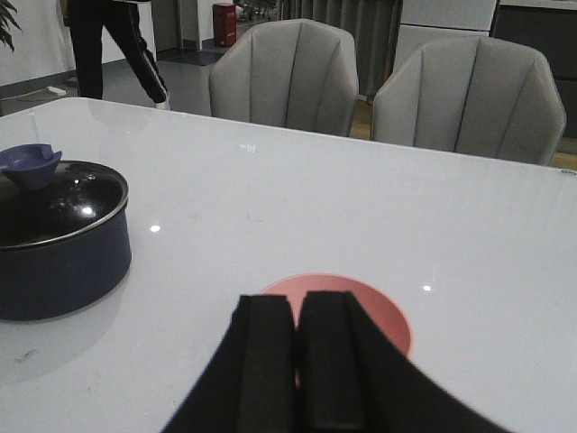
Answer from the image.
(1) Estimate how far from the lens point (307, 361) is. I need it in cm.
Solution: About 9.0cm.
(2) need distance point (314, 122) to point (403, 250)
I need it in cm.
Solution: About 90.3cm.
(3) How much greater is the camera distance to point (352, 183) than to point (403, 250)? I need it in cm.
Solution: About 16.9cm.
